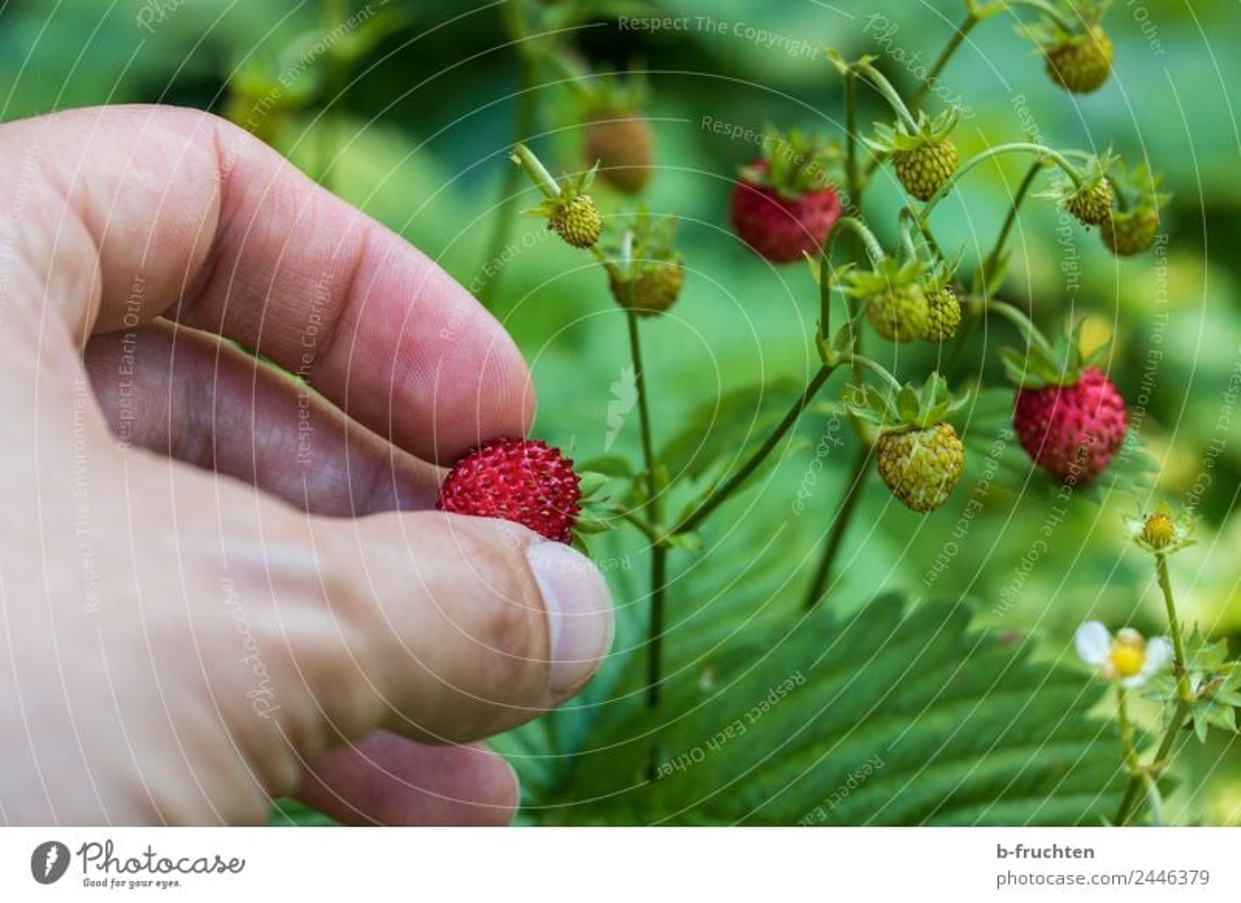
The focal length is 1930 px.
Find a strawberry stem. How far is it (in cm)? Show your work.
Position in the image: (653, 512)
Edges: (632, 283), (656, 705)
Apparent span = sqrt((656 - 632)^2 + (705 - 283)^2) = 423 px
Physical span ≈ 5.4 cm
Distance = focal length * physical span / apparent span = 1930 * 5.4 / 423 = 24.6 cm
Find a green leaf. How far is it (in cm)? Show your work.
Position in the image: (849, 733)
Edges: (574, 761), (1105, 723)
Apparent span = sqrt((1105 - 574)^2 + (761 - 723)^2) = 532 px
Physical span ≈ 6.7 cm
Distance = focal length * physical span / apparent span = 1930 * 6.7 / 532 = 24.3 cm
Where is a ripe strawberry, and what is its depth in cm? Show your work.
Position in the image: (515, 486)
Edges: (449, 475), (580, 498)
Apparent span = sqrt((580 - 449)^2 + (498 - 475)^2) = 133 px
Physical span ≈ 1.5 cm
Distance = focal length * physical span / apparent span = 1930 * 1.5 / 133 = 21.8 cm
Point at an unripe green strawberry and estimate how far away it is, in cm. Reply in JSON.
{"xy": [920, 464], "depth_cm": 20.4}
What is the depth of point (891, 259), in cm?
20.0
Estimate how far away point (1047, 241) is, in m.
0.321
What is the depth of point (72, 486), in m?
0.200
